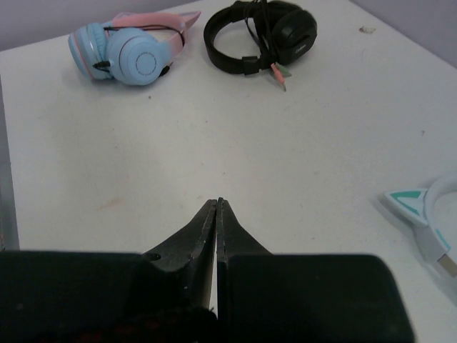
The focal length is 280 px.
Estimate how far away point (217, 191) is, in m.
0.346
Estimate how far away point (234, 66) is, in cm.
44.9
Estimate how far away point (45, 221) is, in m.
0.324
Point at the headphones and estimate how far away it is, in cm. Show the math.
Pixel: (116, 49)
Edge pixels: (70, 49), (182, 48)
Size in pixels = √((182 - 70)² + (49 - 48)²) = 112 px
Actual size ≈ 16.5 cm
Depth = focal length · actual size / size in pixels = 280 · 16.5 / 112 = 41.2 cm
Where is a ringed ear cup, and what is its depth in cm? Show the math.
Pixel: (137, 57)
Edge pixels: (122, 81), (148, 34)
Size in pixels = √((148 - 122)² + (81 - 34)²) = 54 px
Actual size ≈ 7.9 cm
Depth = focal length · actual size / size in pixels = 280 · 7.9 / 54 = 41.0 cm
